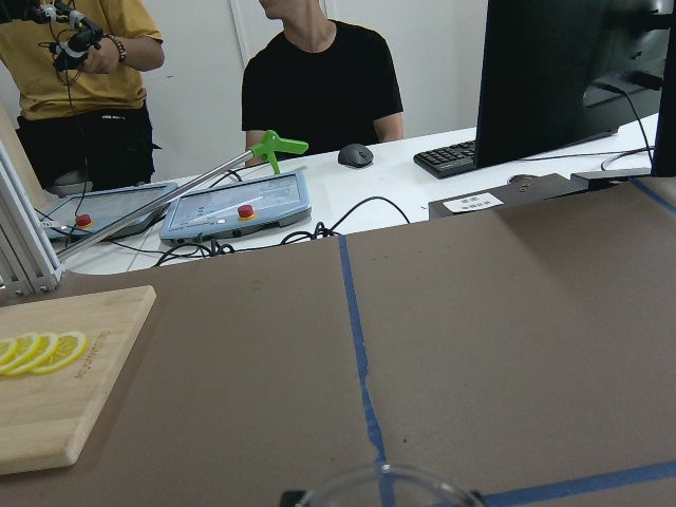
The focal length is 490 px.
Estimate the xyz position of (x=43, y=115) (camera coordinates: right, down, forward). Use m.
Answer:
(-0.929, -0.429, 1.532)

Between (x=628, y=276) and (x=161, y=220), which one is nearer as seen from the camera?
(x=628, y=276)

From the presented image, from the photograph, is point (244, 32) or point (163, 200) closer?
point (163, 200)

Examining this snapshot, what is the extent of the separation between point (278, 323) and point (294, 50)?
1104 millimetres

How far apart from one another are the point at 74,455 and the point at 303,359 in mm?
199

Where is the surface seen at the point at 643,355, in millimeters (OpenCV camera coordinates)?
(249, 85, 398)

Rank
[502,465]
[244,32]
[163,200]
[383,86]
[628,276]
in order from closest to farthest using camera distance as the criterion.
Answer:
[502,465] < [628,276] < [163,200] < [383,86] < [244,32]

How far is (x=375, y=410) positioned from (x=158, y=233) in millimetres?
679

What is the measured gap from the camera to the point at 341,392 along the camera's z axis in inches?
16.20

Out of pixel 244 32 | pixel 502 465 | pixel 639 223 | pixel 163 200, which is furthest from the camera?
pixel 244 32

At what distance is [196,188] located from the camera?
3.753 feet

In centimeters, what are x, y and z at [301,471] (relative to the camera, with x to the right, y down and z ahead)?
(-2.7, 15.8, 35.0)

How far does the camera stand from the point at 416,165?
1.128 metres

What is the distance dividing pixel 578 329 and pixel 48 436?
1.499ft

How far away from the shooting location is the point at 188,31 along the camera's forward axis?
87.91 inches

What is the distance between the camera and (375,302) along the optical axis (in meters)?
0.515

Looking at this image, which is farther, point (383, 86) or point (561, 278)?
point (383, 86)

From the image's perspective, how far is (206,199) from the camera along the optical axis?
1.056 meters

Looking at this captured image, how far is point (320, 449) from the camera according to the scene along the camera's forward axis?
365 mm

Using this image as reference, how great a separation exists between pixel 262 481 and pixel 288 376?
0.339 feet

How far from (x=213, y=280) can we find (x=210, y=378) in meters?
0.177

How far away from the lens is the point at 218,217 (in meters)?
0.958

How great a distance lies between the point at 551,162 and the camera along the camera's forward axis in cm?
102.6
